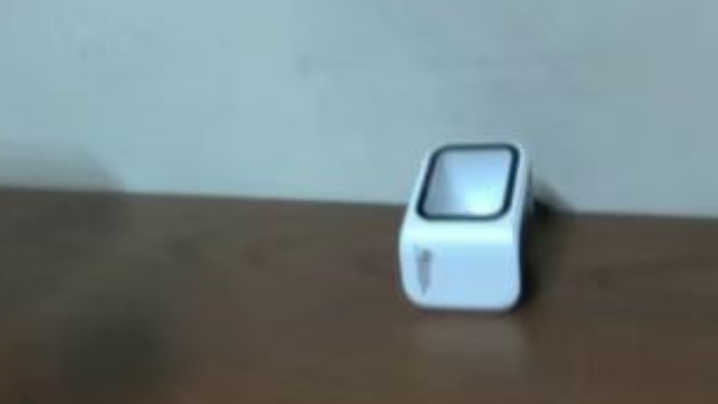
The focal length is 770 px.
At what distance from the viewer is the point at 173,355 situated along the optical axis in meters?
0.577

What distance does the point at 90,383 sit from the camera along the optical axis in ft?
1.856

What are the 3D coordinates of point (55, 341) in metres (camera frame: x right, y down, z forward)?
(-0.237, 0.109, 0.627)

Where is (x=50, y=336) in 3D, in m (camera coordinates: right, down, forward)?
(-0.244, 0.107, 0.636)

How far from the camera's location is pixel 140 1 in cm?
76.9

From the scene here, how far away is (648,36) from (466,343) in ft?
0.897

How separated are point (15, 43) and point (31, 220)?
0.197m

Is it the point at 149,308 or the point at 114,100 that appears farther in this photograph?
the point at 114,100

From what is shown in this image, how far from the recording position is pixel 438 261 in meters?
0.544

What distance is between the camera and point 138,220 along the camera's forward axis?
81.6 centimetres

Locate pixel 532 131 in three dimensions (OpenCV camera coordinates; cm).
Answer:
(15.0, -6.1, 64.9)

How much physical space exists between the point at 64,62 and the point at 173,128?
0.145 meters

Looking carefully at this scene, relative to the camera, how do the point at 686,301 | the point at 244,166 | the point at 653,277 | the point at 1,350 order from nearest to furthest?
1. the point at 686,301
2. the point at 653,277
3. the point at 1,350
4. the point at 244,166

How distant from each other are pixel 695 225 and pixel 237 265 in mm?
390

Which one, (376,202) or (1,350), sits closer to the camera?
(1,350)

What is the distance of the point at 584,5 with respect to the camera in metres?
0.582

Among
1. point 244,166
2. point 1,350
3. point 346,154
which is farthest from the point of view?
point 244,166

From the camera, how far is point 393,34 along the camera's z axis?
0.665 m

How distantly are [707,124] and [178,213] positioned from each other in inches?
20.56

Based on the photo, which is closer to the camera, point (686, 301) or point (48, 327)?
point (686, 301)

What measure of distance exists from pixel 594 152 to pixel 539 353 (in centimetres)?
21.2

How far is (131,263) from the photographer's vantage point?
28.75 inches

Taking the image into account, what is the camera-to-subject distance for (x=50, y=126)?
90.6 centimetres
